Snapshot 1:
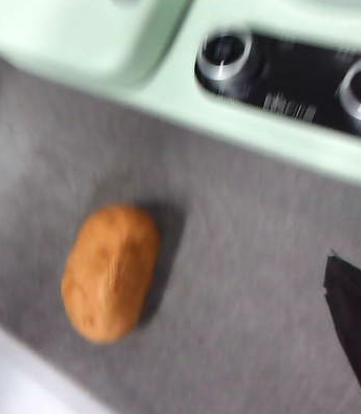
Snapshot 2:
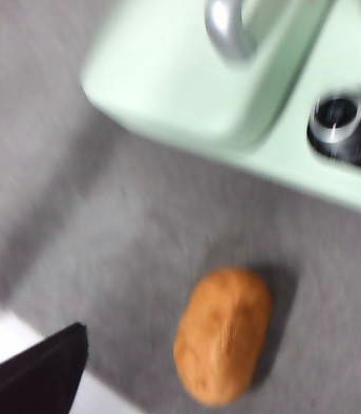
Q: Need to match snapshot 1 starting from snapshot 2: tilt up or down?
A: down
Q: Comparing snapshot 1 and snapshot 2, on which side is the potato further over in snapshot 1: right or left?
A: left
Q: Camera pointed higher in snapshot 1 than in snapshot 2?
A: no
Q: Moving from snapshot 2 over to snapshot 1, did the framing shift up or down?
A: down
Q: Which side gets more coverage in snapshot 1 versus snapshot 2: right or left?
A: right
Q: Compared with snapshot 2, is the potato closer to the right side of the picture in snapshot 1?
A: no
